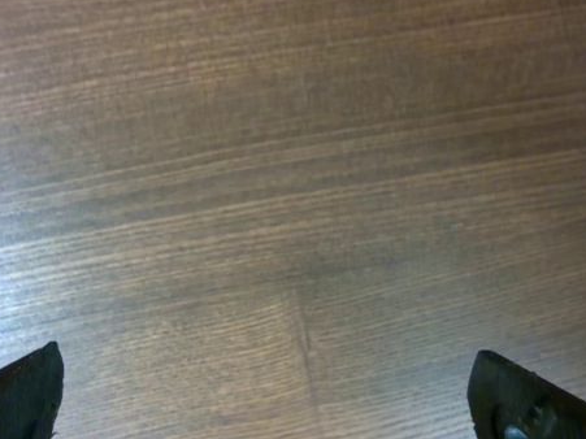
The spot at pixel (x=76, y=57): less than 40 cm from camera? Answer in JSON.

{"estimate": true}

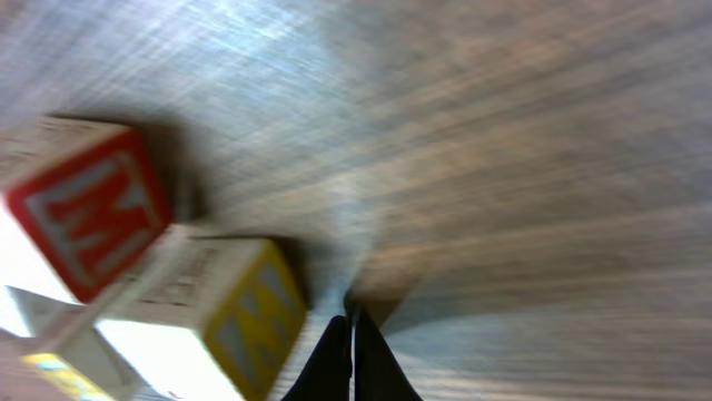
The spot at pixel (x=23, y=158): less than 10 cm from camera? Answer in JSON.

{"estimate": true}

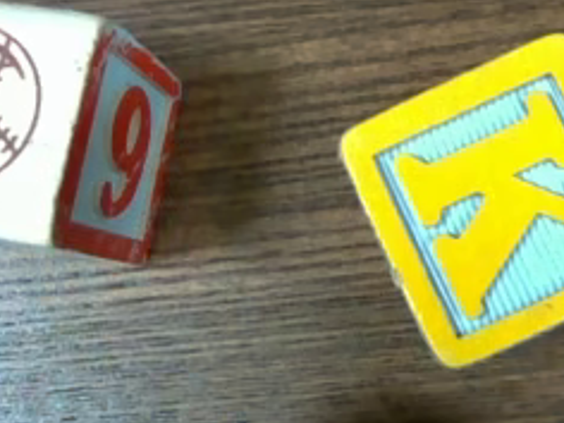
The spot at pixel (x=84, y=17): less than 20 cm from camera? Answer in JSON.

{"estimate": true}

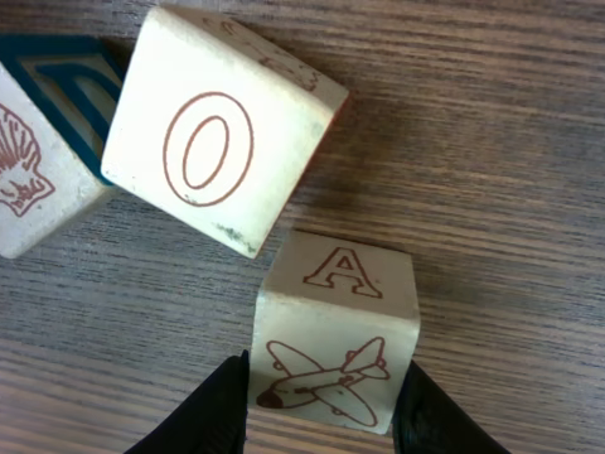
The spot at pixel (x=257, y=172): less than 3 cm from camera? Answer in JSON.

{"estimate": false}

